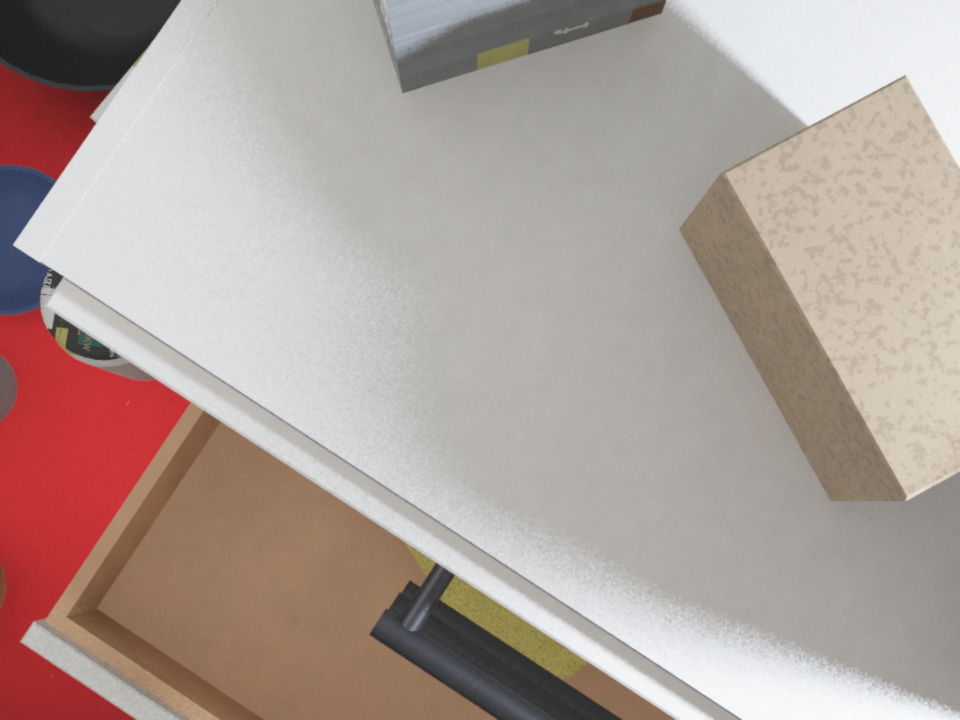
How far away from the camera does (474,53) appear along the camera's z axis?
1.480 ft

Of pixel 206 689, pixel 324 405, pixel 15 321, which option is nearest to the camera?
pixel 324 405

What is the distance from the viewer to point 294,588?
0.801 meters

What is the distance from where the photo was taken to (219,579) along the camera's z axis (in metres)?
0.801

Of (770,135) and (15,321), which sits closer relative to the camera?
(770,135)

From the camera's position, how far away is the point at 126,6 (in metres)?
0.933

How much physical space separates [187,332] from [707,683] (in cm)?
19.9

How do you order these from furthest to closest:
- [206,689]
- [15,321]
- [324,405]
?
[15,321] → [206,689] → [324,405]

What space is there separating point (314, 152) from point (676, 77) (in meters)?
0.120

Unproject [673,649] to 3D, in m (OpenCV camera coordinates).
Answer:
(0.061, 0.091, 0.452)

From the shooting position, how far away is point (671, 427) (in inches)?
18.08

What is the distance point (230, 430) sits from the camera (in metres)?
0.810

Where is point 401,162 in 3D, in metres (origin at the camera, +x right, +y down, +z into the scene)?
(-0.025, -0.064, 0.467)

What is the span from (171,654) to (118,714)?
0.407 ft

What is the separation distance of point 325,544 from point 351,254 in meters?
0.368

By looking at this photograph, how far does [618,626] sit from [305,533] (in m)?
0.378

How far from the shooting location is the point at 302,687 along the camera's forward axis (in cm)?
79.6

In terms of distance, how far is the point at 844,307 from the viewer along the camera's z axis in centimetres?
38.0

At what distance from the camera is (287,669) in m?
0.797

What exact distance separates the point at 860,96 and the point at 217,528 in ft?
1.530

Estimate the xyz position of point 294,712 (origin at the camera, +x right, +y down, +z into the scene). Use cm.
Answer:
(-10.2, 19.4, 79.5)

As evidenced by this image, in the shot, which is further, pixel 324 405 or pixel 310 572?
pixel 310 572

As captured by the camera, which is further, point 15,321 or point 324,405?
point 15,321
